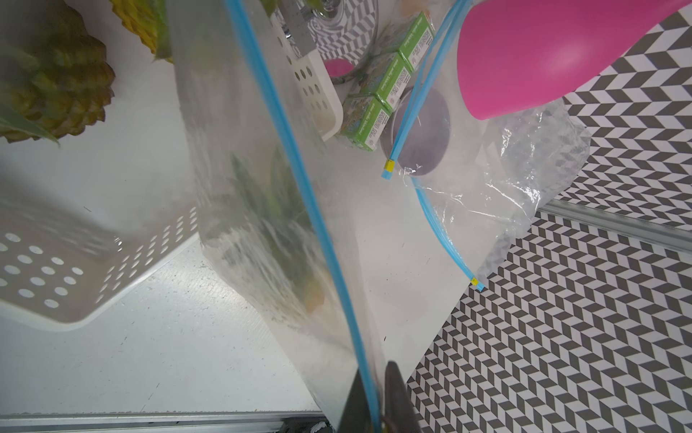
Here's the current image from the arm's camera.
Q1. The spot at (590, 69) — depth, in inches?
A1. Depth: 6.3 inches.

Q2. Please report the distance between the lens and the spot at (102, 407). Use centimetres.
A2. Roughly 30.0 centimetres.

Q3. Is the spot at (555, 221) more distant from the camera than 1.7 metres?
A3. no

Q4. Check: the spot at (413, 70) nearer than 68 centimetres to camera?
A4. yes

